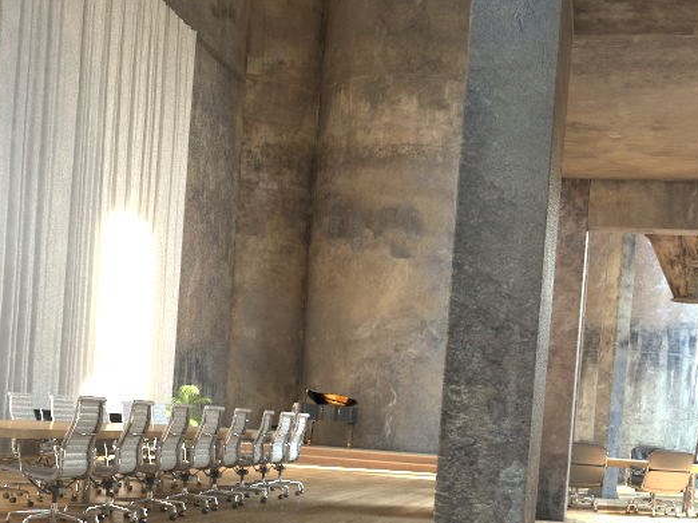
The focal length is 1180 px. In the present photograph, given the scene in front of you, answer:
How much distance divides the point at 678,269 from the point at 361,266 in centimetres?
827

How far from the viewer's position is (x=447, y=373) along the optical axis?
19.1ft

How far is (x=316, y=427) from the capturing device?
28.1 meters

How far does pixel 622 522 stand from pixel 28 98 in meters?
10.8

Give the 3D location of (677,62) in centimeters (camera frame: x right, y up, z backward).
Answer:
(249, 147, -931)

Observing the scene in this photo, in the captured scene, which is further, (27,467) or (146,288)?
(146,288)

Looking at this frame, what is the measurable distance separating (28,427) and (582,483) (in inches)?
346

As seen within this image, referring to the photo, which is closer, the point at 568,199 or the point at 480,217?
the point at 480,217

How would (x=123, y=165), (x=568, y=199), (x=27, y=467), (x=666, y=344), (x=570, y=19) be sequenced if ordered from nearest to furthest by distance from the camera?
(x=570, y=19), (x=27, y=467), (x=568, y=199), (x=123, y=165), (x=666, y=344)

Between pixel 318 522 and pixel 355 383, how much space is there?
16700 mm

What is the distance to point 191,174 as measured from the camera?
2572 centimetres

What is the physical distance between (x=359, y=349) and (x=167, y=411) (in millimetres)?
6187

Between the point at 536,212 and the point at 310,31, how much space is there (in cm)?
2508

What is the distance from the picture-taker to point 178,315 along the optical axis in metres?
25.1

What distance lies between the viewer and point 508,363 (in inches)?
227

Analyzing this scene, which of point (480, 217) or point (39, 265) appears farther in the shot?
point (39, 265)

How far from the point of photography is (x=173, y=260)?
24.2 metres

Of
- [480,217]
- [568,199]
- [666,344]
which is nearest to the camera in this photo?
[480,217]

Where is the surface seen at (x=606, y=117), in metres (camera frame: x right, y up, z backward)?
(2.31, 1.26, -10.95)

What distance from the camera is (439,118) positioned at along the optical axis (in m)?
28.0

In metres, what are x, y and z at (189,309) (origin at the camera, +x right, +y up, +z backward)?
(-3.46, -1.05, -25.68)

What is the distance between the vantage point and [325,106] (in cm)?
2969

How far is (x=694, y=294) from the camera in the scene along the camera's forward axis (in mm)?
21939
